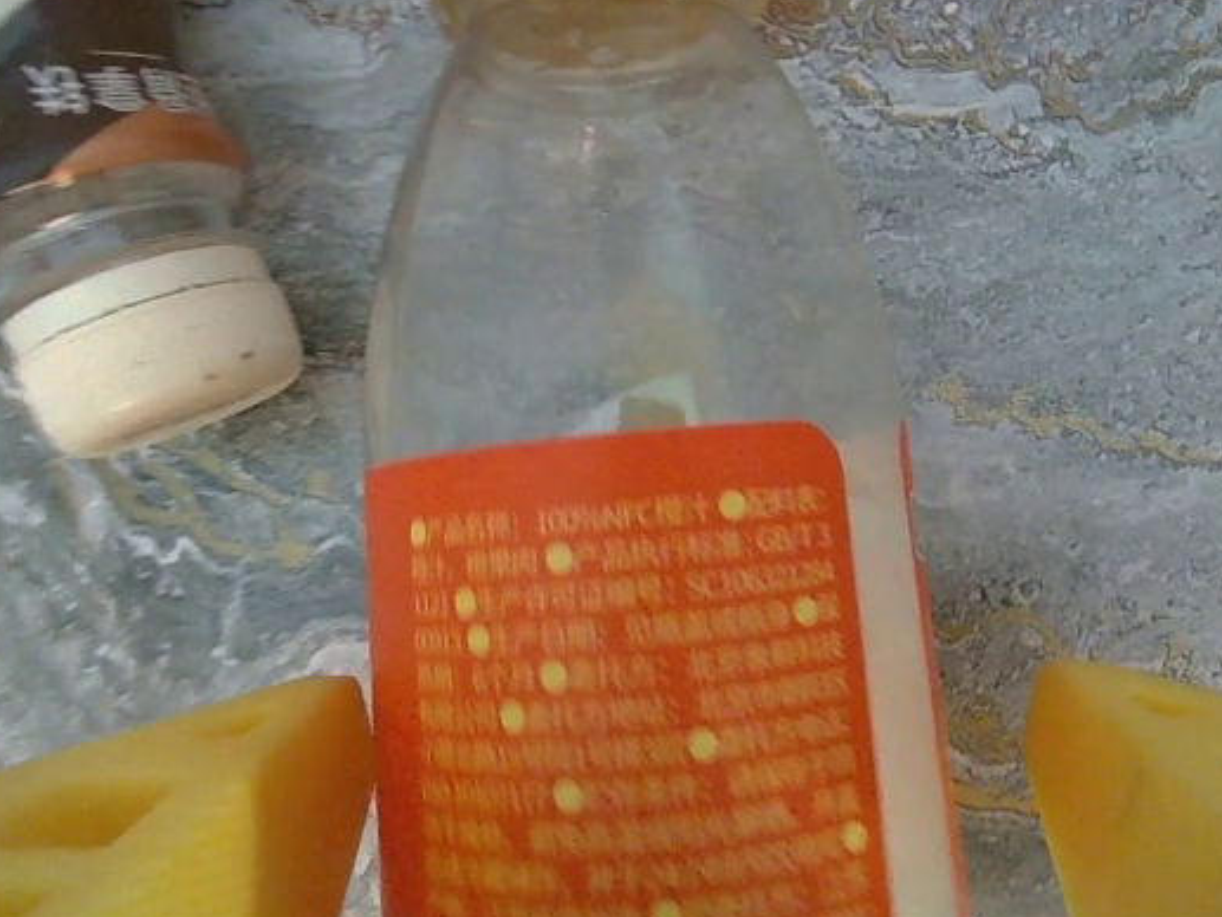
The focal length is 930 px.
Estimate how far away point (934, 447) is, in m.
0.129
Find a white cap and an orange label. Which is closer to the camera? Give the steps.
White cap: at (159, 350), depth ≈ 10.9 cm
Orange label: at (639, 506), depth ≈ 7.3 cm
Compare the depths: 7.3 < 10.9
Closer: orange label
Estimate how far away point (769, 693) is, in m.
0.071
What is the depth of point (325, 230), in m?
0.139
